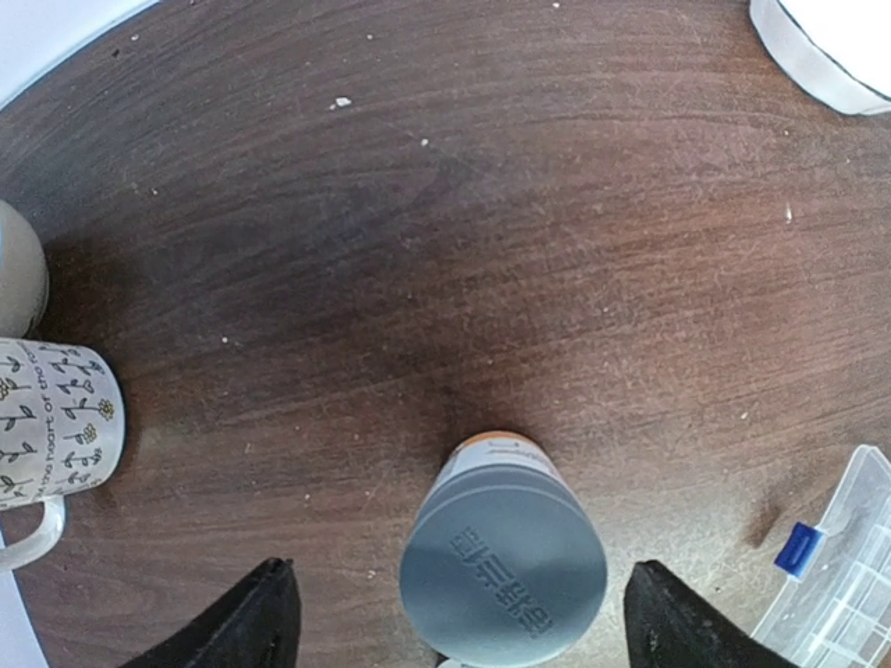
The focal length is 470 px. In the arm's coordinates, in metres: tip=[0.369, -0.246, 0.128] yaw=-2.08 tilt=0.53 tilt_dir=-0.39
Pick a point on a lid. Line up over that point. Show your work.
Lid: at (503, 574)
Where the gripper would land: (465, 576)
Offset right in the image ≈ 0.009 m
Offset up in the image ≈ 0.000 m
Image right, in the arm's axes = (cos(yaw), sin(yaw)) = (cos(-2.08), sin(-2.08)) = (-0.487, -0.873)
Image up, in the arm's axes = (-sin(yaw), cos(yaw)) = (0.873, -0.487)
Move = offset right × image right + offset up × image up = 0.009 × (-0.487, -0.873) + 0.000 × (0.873, -0.487) = (-0.004, -0.008) m
Target = tip + move = (0.369, -0.246) + (-0.004, -0.008) = (0.365, -0.254) m
Distance to move = √((-0.004)² + (-0.008)²) = 0.009 m
Lined up to begin with (within 0.02 m)? 0.009 < 0.02, so yes
